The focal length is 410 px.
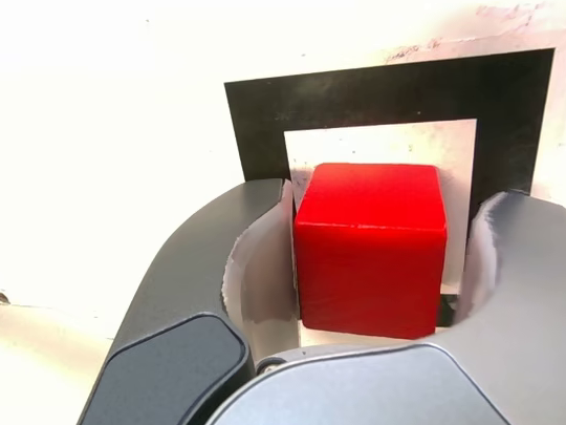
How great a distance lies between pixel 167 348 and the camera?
69 millimetres

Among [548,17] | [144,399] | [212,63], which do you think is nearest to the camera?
[144,399]

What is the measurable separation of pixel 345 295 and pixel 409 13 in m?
0.08

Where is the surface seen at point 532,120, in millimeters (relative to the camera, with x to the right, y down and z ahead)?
(75, -27, 121)

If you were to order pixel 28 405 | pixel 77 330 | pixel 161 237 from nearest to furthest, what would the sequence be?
1. pixel 161 237
2. pixel 77 330
3. pixel 28 405

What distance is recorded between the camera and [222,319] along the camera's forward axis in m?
0.07

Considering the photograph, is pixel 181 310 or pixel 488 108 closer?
pixel 181 310

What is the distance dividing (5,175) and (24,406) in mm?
211

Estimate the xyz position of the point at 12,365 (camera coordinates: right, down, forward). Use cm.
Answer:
(-18.4, 10.4, 27.4)

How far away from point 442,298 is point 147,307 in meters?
0.12

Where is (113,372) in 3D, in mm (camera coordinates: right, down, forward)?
(-28, 26, 66)

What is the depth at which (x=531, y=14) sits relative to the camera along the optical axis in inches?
4.26

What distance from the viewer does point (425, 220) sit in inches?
4.18

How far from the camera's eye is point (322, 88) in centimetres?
13.1

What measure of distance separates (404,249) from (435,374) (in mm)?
52

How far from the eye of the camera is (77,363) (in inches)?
9.95

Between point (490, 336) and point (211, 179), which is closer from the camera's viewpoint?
point (490, 336)

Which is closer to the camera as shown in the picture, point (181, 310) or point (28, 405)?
point (181, 310)

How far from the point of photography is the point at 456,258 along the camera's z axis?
15.1 cm

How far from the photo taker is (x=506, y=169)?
0.13m

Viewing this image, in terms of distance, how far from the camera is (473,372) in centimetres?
5.7

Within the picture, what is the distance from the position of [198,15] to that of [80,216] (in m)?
0.11

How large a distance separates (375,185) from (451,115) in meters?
0.03
